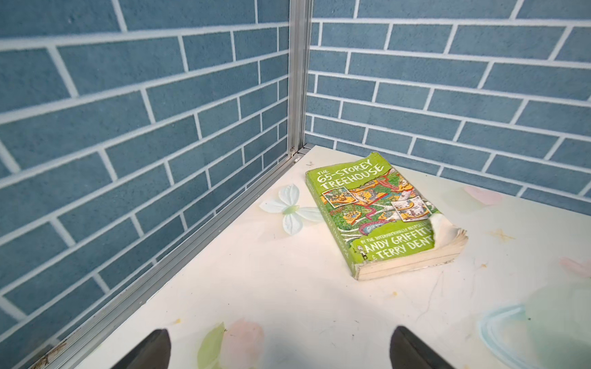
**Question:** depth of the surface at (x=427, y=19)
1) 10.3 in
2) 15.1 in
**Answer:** 2)

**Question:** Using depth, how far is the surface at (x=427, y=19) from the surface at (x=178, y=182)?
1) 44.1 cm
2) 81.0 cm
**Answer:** 1)

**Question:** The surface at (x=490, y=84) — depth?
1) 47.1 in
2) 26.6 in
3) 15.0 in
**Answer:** 3)

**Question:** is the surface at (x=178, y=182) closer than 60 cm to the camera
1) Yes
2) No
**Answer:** 1)

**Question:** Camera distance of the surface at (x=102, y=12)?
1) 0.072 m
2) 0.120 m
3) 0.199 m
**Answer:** 3)

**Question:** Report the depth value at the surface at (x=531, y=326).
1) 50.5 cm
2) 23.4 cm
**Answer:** 2)

